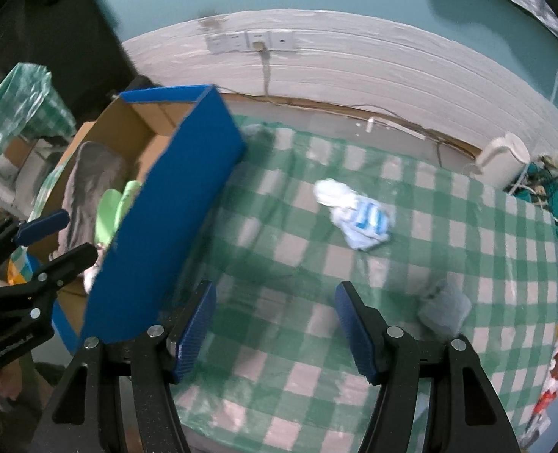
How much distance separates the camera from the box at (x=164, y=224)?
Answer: Approximately 20.8 centimeters.
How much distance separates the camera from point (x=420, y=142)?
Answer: Approximately 71.6 centimeters.
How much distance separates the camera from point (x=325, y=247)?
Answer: Approximately 26.0 centimeters.
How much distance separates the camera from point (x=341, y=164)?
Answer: Approximately 28.2 centimeters.
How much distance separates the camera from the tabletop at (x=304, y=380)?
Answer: Approximately 20.6 centimeters.
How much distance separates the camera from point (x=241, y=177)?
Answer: Approximately 28.3 centimeters.
